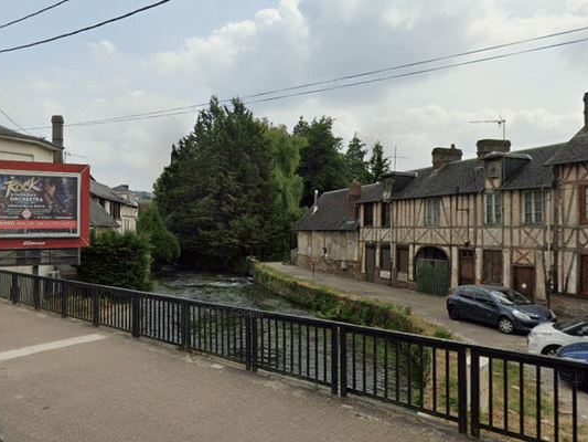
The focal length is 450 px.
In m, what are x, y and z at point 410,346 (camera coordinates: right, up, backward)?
(1.37, -1.47, -5.37)

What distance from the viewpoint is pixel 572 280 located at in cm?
1734

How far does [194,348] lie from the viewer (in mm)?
7837

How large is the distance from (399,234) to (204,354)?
20673mm

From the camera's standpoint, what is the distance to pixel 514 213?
19993 mm

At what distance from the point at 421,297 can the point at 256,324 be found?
17.7m

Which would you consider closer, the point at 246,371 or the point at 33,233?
the point at 246,371

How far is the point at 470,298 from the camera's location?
16.2m

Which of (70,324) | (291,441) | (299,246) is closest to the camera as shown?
(291,441)

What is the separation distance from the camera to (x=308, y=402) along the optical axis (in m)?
5.59

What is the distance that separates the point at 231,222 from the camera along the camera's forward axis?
43801 mm

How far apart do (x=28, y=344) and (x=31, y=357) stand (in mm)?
1044

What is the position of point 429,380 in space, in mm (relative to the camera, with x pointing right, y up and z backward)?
(2823, -3319, -9515)

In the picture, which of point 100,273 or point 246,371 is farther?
point 100,273

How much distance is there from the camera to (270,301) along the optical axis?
26167mm

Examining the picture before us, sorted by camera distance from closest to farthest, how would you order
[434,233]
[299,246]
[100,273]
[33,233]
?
[33,233]
[100,273]
[434,233]
[299,246]

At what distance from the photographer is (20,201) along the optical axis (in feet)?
50.7

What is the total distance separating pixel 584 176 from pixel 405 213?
411 inches

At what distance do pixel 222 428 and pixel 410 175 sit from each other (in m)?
24.7

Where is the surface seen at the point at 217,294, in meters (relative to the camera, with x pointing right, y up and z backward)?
(-4.84, -4.65, -28.74)

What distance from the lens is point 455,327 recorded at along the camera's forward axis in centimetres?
1553

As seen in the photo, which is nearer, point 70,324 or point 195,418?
point 195,418

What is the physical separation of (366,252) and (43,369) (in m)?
24.4
